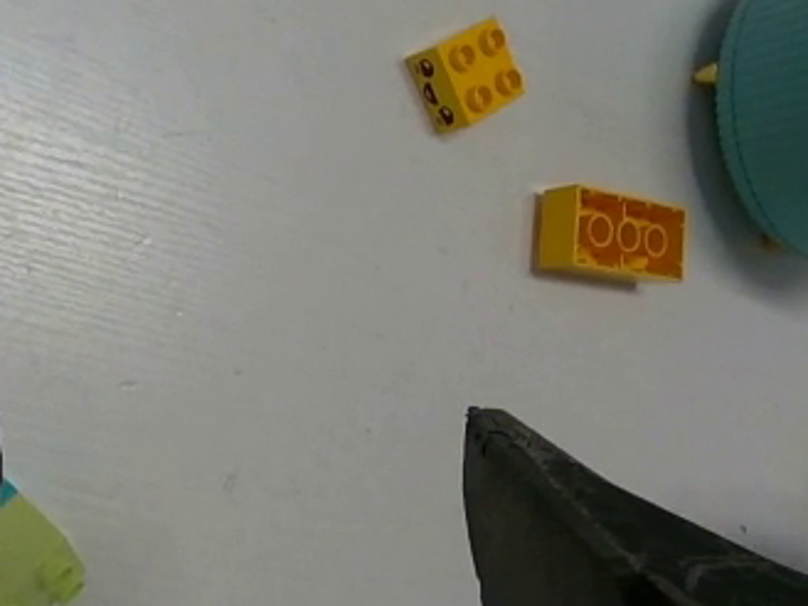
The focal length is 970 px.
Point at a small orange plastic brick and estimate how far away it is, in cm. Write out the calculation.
Pixel: (469, 77)
Edges: (421, 99), (510, 57)
Apparent size = sqrt((510 - 421)^2 + (99 - 57)^2) = 98 px
Actual size ≈ 3.6 cm
Depth = focal length * actual size / apparent size = 970 * 3.6 / 98 = 35.6 cm
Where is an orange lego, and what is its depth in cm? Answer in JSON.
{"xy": [602, 235], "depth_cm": 38.4}
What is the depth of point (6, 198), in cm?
29.1
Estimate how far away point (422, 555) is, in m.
0.364
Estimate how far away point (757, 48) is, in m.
0.403
